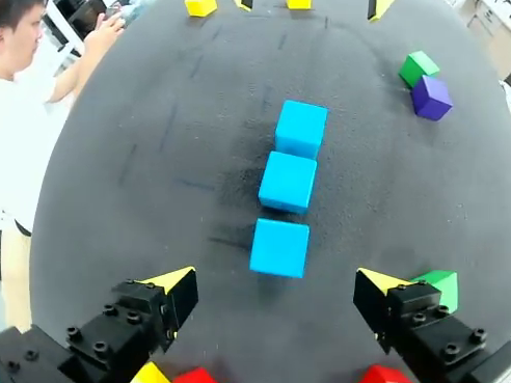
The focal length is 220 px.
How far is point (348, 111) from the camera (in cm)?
17.5
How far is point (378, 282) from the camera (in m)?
0.084
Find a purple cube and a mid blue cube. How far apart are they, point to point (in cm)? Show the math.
Purple cube: at (432, 101), depth ≈ 14.8 cm
Mid blue cube: at (287, 186), depth ≈ 13.0 cm
Gap across the image ≈ 15.7 cm
Depth gap = 14.8 - 13.0 = 1.8 cm
Total distance = √(gap across the image² + depth gap²) = √(15.7² + 1.8²) = 15.8 cm
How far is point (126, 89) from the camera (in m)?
0.196
